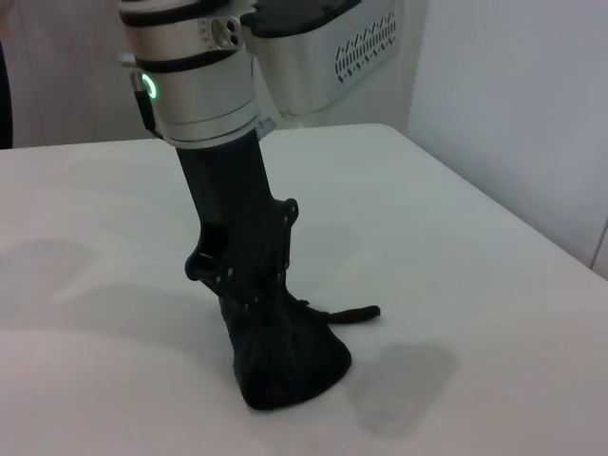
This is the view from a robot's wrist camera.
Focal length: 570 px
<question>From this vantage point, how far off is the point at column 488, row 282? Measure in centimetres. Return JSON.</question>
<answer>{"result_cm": 51.9}</answer>
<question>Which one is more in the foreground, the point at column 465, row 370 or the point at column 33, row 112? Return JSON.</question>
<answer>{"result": "point at column 465, row 370"}</answer>
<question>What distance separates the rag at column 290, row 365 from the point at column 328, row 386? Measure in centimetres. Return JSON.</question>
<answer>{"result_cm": 3.2}</answer>
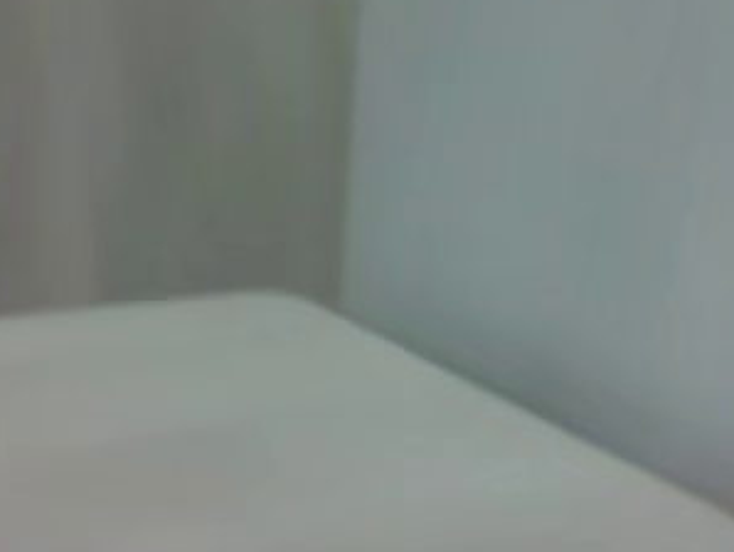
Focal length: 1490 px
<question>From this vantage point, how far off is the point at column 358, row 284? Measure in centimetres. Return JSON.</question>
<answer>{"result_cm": 89.1}</answer>
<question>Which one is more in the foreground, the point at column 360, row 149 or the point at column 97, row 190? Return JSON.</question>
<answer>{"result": "point at column 360, row 149"}</answer>
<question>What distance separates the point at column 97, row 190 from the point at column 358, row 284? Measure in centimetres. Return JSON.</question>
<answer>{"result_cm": 70.7}</answer>
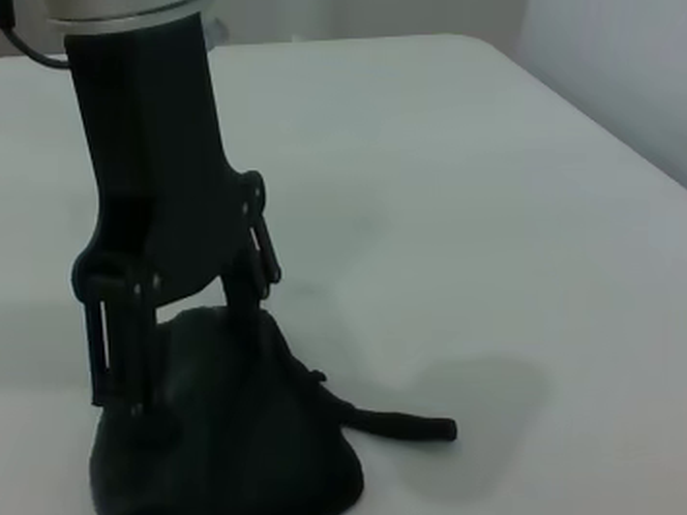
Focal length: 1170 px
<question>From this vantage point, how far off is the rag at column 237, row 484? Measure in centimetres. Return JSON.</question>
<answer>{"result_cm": 39.7}</answer>
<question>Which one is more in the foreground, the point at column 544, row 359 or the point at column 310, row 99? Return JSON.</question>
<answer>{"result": "point at column 544, row 359"}</answer>
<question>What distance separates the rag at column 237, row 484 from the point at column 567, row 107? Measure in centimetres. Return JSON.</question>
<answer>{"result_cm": 44.0}</answer>
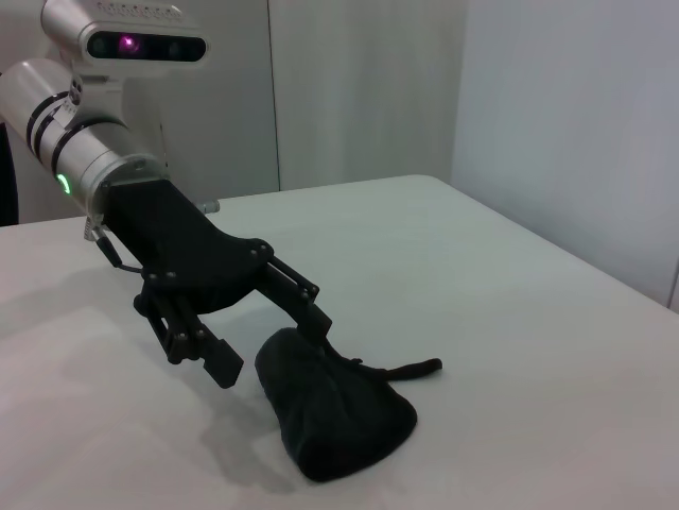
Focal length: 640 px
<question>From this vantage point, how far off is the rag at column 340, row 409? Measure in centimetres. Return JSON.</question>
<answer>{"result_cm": 40.8}</answer>
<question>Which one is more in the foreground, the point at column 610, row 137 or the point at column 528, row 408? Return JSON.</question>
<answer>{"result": "point at column 528, row 408"}</answer>
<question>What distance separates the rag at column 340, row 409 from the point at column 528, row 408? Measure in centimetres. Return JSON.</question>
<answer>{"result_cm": 12.8}</answer>
